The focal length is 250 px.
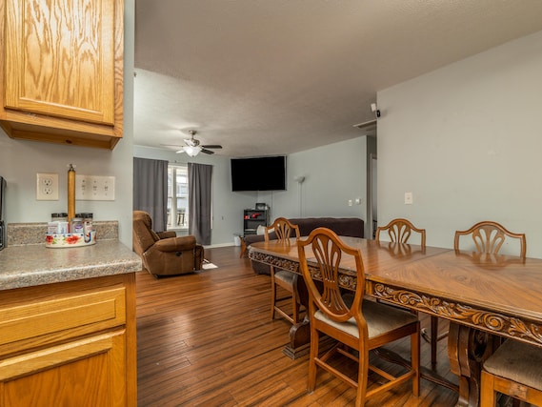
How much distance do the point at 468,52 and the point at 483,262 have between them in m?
1.92

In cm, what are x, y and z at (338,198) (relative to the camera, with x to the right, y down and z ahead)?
(145, -10, 533)

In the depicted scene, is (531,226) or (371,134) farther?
(371,134)

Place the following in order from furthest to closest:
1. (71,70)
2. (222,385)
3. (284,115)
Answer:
(284,115)
(222,385)
(71,70)

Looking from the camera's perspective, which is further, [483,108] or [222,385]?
[483,108]

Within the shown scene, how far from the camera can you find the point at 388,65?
240cm

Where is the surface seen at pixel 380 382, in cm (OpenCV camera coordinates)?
(69, 111, 156)

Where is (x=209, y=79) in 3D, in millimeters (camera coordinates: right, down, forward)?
(-644, -1308, 2722)

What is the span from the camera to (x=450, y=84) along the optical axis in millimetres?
2408

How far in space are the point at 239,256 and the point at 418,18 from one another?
4730 millimetres

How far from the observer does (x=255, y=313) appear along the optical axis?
260 cm

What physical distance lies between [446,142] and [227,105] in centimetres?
261

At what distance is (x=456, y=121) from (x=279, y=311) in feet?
8.07

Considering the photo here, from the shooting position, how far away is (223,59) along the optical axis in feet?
7.71

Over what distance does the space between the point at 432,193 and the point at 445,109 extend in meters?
0.84

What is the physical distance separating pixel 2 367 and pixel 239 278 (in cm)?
320

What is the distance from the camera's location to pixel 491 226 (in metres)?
1.83

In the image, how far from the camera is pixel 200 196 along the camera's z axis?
6.59 metres

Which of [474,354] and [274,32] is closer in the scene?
[474,354]

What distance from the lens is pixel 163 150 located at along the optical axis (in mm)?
6106

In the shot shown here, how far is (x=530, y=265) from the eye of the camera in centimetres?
135

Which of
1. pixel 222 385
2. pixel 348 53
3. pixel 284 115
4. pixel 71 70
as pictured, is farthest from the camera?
pixel 284 115

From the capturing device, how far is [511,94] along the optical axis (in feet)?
6.74
